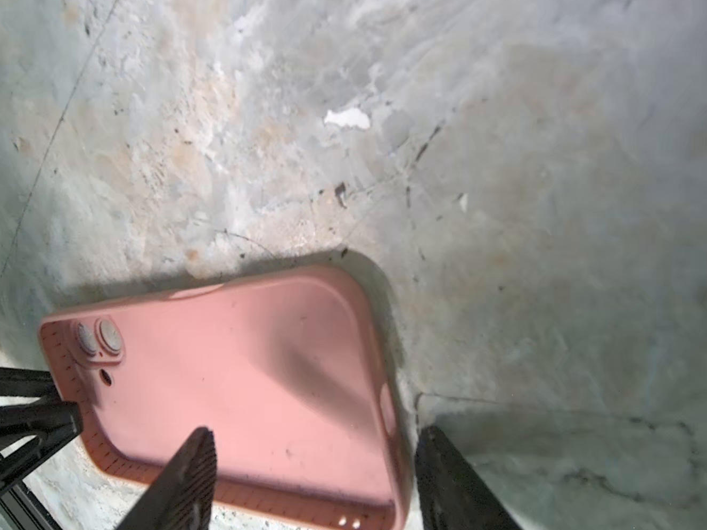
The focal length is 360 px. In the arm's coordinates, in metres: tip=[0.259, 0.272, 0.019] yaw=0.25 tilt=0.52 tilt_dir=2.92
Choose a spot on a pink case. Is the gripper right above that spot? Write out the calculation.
Pink case: pixel (251, 357)
Spot straight below the gripper: (329, 417)
Gap right in the image: about -0.026 m
Gap up in the image: about 0.011 m
Image right, in the arm's axes = (cos(yaw), sin(yaw)) = (cos(0.25), sin(0.25)) = (0.969, 0.247)
Image up, in the arm's axes = (-sin(yaw), cos(yaw)) = (-0.247, 0.969)
Move = gap right * image right + gap up * image up = -0.026 * (0.969, 0.247) + 0.011 * (-0.247, 0.969) = (-0.028, 0.004) m
Goal = tip + move = (0.259, 0.272) + (-0.028, 0.004) = (0.231, 0.276) m
Distance to move = sqrt((-0.028)^2 + 0.004^2) = 0.028 m
Lined up (within 0.02 m)? 0.028 >= 0.02, so no
